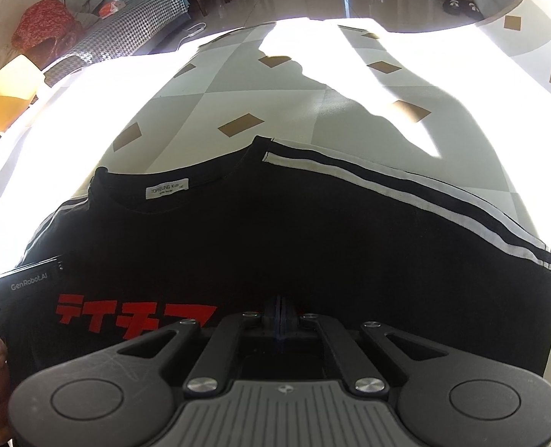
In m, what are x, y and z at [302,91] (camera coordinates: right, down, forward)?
(0.033, -0.163, 0.323)

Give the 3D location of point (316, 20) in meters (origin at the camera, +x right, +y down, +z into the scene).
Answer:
(0.083, -0.438, 0.492)

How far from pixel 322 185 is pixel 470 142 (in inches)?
5.91

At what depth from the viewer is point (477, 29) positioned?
15.07 inches

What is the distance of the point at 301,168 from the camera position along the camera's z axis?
7.85 inches

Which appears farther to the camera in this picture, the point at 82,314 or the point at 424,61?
the point at 424,61

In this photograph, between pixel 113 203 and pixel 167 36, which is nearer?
pixel 113 203

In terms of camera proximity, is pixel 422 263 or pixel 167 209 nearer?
pixel 422 263

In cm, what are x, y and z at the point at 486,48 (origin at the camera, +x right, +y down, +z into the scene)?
(40.1, -34.7, 35.3)

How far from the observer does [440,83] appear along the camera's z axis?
0.973 ft

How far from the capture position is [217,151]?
0.876 ft

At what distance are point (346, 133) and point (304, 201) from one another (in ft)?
0.29

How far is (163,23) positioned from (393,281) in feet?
5.82

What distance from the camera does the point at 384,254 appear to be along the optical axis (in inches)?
6.28

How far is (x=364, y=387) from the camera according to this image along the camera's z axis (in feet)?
0.18

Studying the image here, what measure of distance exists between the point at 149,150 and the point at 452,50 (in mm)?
535

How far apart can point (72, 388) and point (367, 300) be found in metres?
0.15

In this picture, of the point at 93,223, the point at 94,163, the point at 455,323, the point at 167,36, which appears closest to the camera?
the point at 455,323

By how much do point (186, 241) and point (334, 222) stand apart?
104 mm

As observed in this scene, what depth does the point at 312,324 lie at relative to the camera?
10.0 centimetres

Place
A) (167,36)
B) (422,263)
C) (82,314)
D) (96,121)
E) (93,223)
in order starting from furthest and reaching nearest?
(167,36)
(96,121)
(93,223)
(82,314)
(422,263)

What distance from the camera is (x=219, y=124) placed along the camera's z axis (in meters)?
0.31

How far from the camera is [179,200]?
0.22 metres
